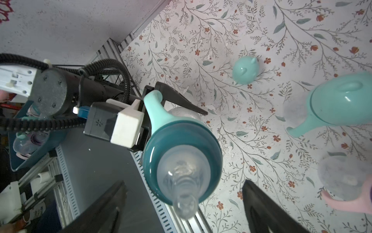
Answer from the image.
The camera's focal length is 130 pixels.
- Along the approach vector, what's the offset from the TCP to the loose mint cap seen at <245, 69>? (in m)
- ~0.284 meters
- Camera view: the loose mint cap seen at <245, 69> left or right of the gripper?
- Right
